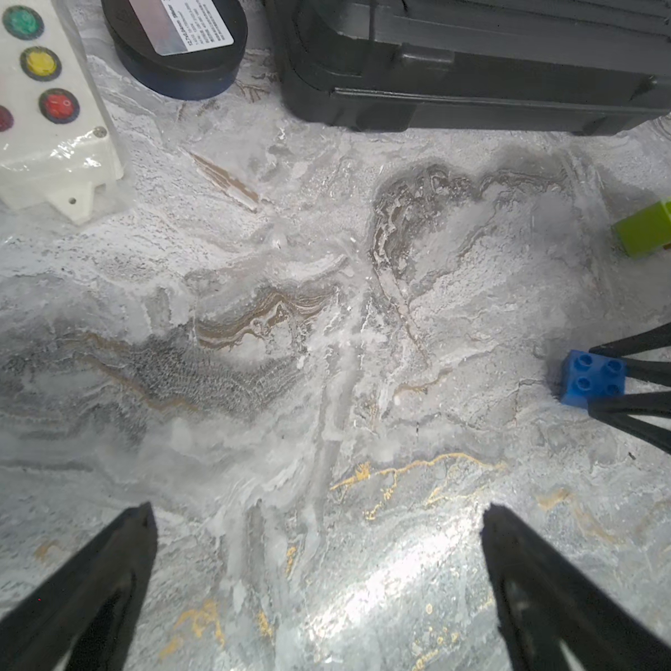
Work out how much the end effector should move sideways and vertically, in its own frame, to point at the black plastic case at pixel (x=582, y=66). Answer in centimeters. 17.8 to the right, then 11.5 up
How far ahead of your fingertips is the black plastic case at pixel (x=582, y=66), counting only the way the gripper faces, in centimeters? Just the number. 23.5
